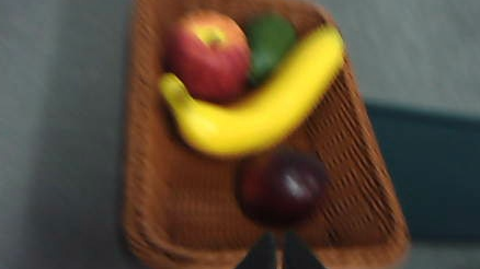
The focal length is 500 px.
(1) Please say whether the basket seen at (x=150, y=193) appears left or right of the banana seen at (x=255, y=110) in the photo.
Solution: left
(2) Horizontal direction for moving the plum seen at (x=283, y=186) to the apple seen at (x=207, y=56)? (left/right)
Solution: left
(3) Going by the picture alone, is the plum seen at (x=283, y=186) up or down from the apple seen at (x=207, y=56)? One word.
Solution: down
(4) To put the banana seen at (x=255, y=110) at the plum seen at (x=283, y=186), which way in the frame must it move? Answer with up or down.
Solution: down
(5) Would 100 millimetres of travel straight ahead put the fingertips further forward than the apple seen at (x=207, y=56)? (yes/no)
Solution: no
